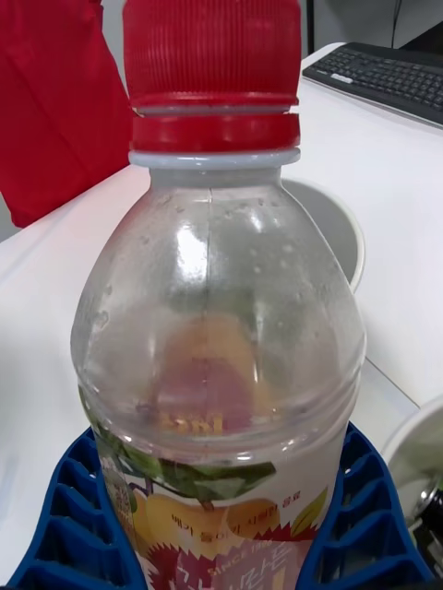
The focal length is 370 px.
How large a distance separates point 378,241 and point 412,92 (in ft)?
1.277

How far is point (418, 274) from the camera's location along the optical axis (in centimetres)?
52.7

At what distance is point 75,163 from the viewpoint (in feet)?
2.613

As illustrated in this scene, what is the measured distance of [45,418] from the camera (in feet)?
1.737

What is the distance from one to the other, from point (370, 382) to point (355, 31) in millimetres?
2256

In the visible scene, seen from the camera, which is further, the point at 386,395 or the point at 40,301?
the point at 40,301

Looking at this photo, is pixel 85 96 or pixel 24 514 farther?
pixel 85 96

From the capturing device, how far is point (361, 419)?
43.8 centimetres

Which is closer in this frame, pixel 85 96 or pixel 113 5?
pixel 85 96

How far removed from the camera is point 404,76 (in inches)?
30.16

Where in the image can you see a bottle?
(221,277)

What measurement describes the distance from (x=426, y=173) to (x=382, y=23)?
1.994m

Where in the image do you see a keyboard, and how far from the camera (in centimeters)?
[388, 79], 77.7 centimeters

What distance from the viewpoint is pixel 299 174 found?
701 millimetres

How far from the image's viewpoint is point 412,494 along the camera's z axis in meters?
0.333

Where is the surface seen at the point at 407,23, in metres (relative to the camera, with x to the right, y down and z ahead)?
(1.116, -1.616, 2.110)

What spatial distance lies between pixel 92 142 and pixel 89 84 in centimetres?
11.4

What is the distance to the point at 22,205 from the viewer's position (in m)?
0.784

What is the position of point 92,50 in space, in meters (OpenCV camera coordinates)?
(-0.244, -0.486, 0.701)
